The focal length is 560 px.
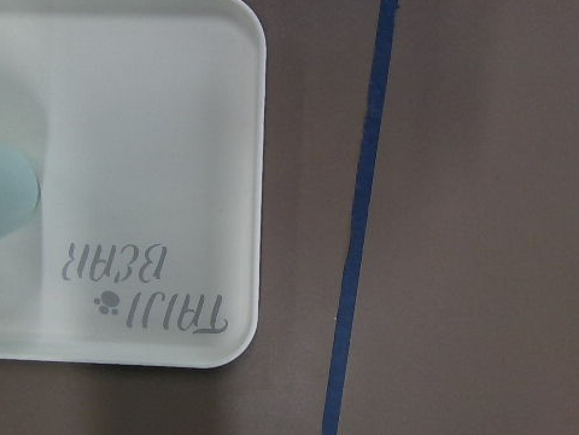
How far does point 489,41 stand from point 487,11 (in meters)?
0.02

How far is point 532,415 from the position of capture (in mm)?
350

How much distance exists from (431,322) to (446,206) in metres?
0.07

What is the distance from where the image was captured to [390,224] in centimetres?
34.0

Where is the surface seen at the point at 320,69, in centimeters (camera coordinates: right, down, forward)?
(1.8, -8.8, 33.3)

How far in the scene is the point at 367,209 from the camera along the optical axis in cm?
33.9

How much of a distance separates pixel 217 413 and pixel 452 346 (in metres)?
0.15

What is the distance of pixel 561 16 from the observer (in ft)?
1.08

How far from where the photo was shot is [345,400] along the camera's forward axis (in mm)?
350

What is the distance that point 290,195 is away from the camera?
33.9 cm

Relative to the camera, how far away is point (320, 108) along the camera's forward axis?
335 mm

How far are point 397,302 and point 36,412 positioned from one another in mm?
241

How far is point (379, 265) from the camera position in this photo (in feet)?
1.12

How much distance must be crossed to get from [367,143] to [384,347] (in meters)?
0.13

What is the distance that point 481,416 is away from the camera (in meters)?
0.35

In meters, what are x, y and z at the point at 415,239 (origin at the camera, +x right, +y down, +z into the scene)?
(0.077, 0.014, 0.341)

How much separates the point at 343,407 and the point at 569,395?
0.14 m

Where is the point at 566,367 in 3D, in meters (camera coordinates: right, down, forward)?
(0.171, 0.093, 0.347)
